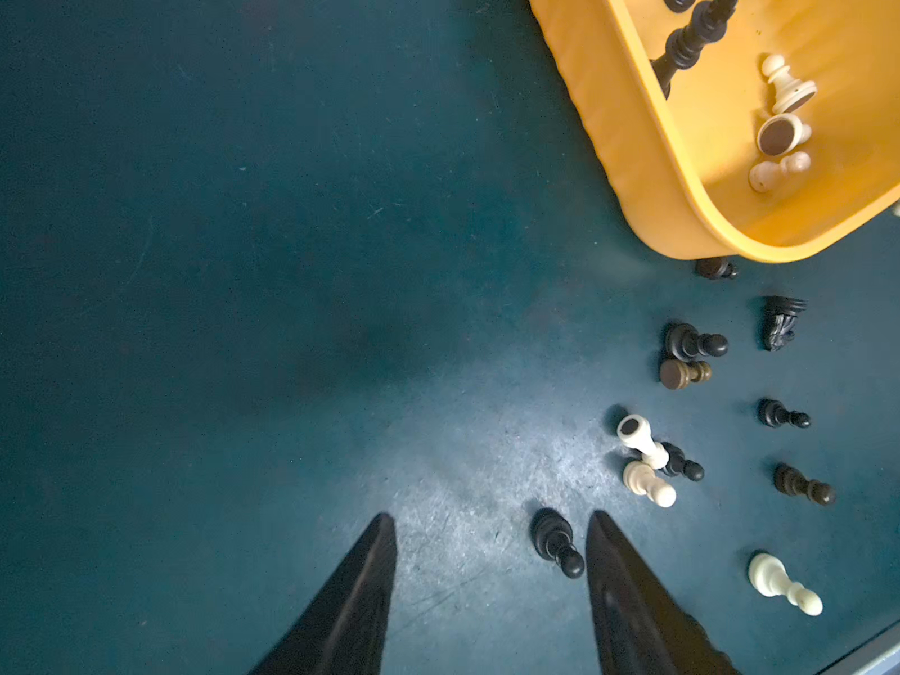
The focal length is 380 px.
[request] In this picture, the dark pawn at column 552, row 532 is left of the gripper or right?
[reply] right
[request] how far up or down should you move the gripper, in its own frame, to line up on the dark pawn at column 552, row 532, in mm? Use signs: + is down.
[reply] 82
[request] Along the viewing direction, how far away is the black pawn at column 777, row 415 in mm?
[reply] 222
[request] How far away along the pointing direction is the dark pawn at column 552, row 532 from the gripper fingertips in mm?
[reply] 63
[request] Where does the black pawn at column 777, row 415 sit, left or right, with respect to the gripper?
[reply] right
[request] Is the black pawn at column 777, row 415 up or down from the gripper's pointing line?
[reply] down
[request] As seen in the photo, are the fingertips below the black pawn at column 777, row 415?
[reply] yes
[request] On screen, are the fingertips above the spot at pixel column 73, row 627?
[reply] yes
